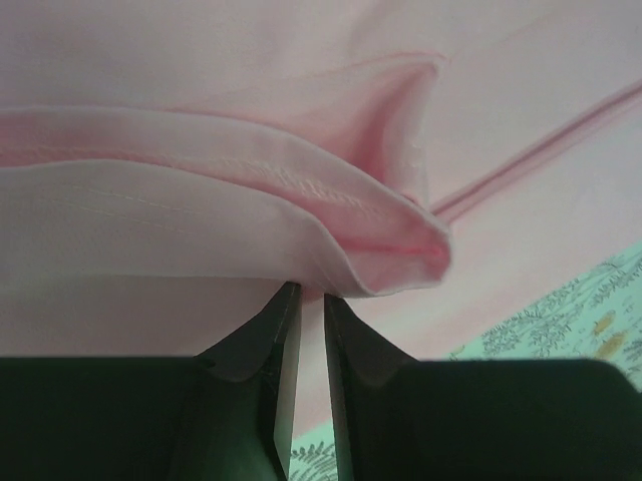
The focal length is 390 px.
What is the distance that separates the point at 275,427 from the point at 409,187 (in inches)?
4.08

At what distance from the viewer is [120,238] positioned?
0.408 feet

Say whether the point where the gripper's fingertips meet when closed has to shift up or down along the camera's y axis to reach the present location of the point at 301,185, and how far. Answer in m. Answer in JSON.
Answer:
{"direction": "up", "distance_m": 0.038}

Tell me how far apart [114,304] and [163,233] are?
0.032m

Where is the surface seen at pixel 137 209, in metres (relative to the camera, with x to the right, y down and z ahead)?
(-0.054, -0.011, 0.122)

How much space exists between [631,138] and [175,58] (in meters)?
0.214

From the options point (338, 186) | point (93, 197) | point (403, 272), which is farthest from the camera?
point (403, 272)

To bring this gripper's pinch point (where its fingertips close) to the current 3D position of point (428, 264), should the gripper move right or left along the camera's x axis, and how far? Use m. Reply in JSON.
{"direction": "right", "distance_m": 0.051}

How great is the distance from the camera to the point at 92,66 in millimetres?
103

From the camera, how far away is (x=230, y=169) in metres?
0.126

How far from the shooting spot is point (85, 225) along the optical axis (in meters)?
0.119

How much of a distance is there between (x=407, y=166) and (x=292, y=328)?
0.074m

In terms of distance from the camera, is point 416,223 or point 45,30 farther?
point 416,223

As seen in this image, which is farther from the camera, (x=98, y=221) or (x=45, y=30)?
(x=98, y=221)

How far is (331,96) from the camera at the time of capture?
0.129 m

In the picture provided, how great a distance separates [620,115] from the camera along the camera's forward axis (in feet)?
0.597

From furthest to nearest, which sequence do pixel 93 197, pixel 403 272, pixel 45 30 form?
pixel 403 272, pixel 93 197, pixel 45 30

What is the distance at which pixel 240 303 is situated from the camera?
0.153 m

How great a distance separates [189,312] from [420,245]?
0.096 metres

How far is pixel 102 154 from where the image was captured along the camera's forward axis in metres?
0.112

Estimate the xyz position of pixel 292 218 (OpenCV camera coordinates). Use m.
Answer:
(-0.007, -0.009, 0.138)

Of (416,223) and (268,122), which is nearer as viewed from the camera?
(268,122)

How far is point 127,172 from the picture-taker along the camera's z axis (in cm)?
11.6

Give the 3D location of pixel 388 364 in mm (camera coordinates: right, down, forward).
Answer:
(14, 23, 74)

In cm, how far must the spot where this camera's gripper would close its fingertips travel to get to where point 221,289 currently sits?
3.3

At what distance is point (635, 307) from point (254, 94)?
1.026ft

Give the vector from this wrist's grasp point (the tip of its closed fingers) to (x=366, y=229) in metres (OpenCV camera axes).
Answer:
(0.022, -0.023, 0.003)
